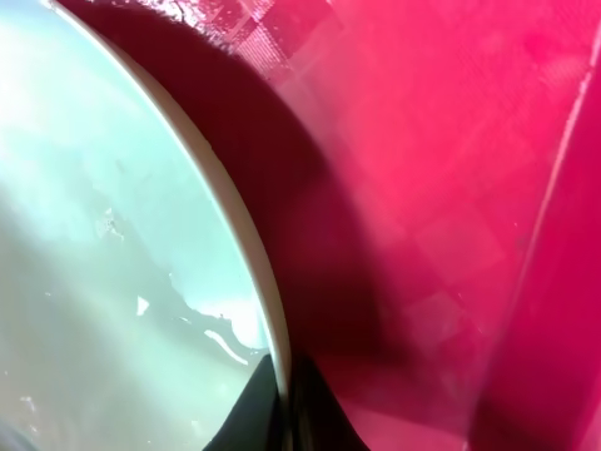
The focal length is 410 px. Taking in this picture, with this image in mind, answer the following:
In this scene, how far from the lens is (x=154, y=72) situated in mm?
91

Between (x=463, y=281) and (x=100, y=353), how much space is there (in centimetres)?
10.5

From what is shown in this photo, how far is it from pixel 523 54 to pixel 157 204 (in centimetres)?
8.0

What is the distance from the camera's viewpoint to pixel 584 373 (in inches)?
2.83

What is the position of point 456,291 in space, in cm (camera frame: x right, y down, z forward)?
(3.1, 1.3, 8.1)

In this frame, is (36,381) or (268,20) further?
(36,381)

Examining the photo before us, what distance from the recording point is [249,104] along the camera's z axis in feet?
0.28

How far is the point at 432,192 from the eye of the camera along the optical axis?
0.08m

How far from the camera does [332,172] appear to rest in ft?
0.28

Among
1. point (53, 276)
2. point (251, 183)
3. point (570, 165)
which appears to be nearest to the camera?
point (570, 165)

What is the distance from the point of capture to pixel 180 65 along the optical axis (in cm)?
8.8

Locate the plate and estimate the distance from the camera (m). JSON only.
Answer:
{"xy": [55, 251], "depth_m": 0.115}

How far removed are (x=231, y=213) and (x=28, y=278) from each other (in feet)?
0.27

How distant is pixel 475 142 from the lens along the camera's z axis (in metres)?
0.07

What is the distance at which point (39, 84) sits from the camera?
9.8 cm

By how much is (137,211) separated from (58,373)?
0.07 meters

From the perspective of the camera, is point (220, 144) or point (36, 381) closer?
point (220, 144)

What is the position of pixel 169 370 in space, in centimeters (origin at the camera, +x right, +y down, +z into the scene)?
(-3.6, 4.0, 11.1)
